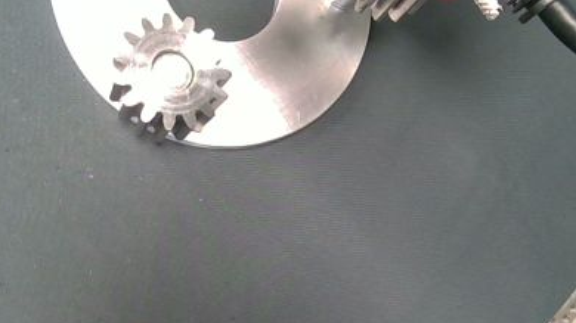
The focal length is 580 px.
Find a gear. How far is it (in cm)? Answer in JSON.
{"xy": [169, 81], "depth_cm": 20.7}
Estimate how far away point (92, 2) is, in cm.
22.3
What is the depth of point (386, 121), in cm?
26.3
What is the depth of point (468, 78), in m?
0.279
